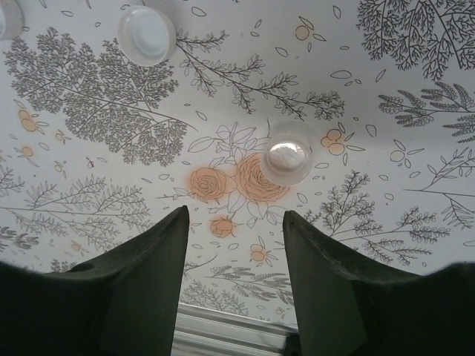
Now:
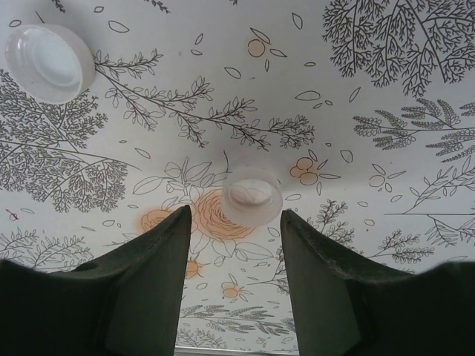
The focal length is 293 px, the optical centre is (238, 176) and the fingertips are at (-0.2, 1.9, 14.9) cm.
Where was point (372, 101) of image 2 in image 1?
[396, 82]
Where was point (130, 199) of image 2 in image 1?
[185, 156]
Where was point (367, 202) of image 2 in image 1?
[388, 176]
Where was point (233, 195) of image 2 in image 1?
[270, 159]
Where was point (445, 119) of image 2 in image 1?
[461, 101]
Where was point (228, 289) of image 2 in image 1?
[256, 252]
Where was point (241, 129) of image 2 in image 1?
[283, 100]
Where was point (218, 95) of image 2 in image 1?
[268, 70]
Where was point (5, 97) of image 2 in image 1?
[106, 63]
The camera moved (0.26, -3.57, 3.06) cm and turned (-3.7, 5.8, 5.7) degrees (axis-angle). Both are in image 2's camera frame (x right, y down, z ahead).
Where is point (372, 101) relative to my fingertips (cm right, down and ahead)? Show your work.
Same point in image 1: (396, 82)
Lens distortion: small
Corrected for the turn = (396, 82) rotated by (3.7, -5.8, -5.7) degrees = (352, 52)
Parallax in y = 52 - 101 = -49 px
Pixels from centre = 52 - 176 = -124 px
Depth = (focal length × move down - pixels from centre × move ahead) / parallax = (293 × (-3.57) - (-124) × 3.06) / (-49) = (-1046.01 - (-379.44)) / (-49) = -666.57 / (-49) = 13.6 cm
Right of the camera = (x - centre x) × depth / focal length = (372 - 238) × 13.6 / 293 = 6.2 cm
Down from the camera = (y - centre y) × depth / focal length = (101 - 176) × 13.6 / 293 = -3.5 cm
Offset = (right, down, depth) - fingertips = (6.2, -3.5, 13.6) - (-0.2, 1.9, 14.9) = (6.4, -5.4, -1.3) cm
Would closing now pinch that exact spot? no
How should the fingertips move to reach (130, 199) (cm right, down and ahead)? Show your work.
Same point in image 1: (185, 156)
Lens distortion: small
Corrected for the turn = (185, 156) rotated by (3.7, -5.8, -5.7) degrees = (151, 143)
Parallax in y = 143 - 199 = -56 px
Pixels from centre = 143 - 176 = -33 px
Depth = (focal length × move down - pixels from centre × move ahead) / parallax = (293 × (-3.57) - (-33) × 3.06) / (-56) = (-1046.01 - (-100.98)) / (-56) = -945.03 / (-56) = 16.9 cm
Right of the camera = (x - centre x) × depth / focal length = (130 - 238) × 16.9 / 293 = -6.2 cm
Down from the camera = (y - centre y) × depth / focal length = (199 - 176) × 16.9 / 293 = 1.3 cm
Offset = (right, down, depth) - fingertips = (-6.2, 1.3, 16.9) - (-0.2, 1.9, 14.9) = (-6.0, -0.6, 2.0) cm
Would closing now pinch that exact spot? no
